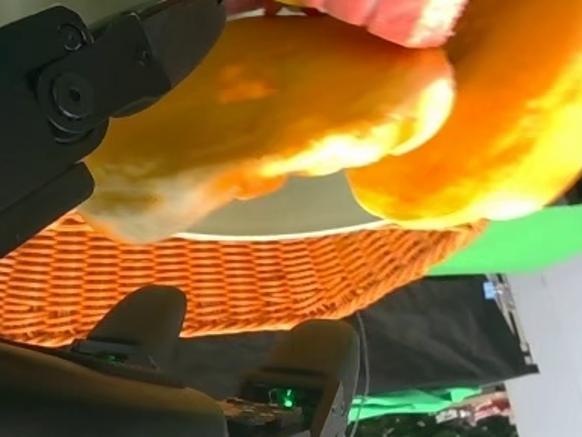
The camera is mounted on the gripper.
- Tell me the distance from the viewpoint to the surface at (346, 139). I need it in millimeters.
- 133mm
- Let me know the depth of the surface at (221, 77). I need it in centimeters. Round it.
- 13cm
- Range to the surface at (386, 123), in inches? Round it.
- 5in
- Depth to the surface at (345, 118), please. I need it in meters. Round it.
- 0.13m
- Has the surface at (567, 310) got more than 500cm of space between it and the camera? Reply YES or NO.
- NO
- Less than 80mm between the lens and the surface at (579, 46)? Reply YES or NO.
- NO
